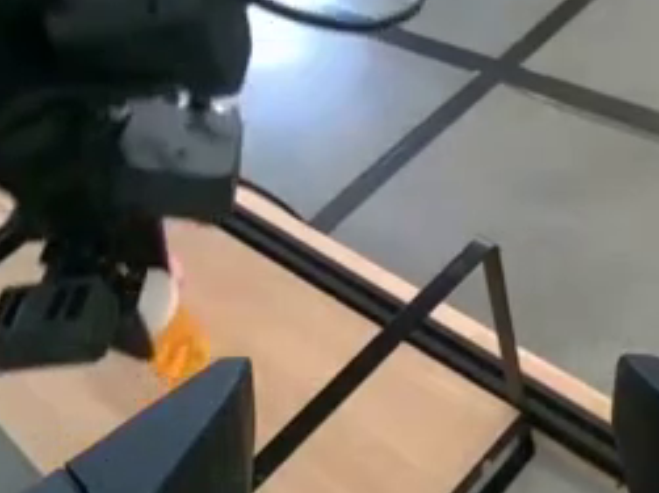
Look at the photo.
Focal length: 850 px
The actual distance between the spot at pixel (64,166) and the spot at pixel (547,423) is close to 289 mm.
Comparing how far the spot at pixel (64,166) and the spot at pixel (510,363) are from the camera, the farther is the spot at pixel (510,363).
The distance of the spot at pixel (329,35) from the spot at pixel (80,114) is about 2210 mm.
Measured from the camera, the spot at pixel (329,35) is 2498 mm away.
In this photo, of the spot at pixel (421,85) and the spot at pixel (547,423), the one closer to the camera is the spot at pixel (547,423).
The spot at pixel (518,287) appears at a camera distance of 1659 mm.
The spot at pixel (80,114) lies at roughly 363 mm from the camera.
